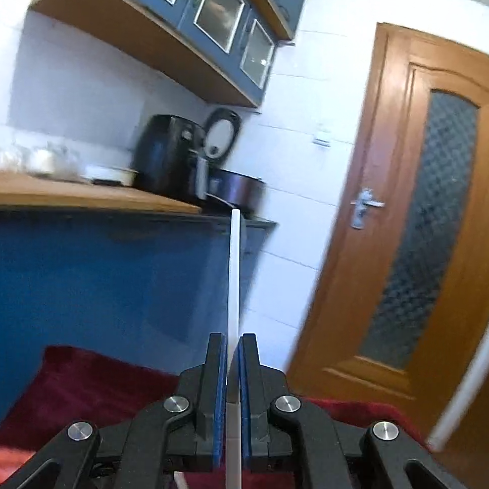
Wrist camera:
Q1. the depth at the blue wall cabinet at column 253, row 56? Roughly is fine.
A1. 46 inches.

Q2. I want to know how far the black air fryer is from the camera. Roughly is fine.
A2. 38 inches.

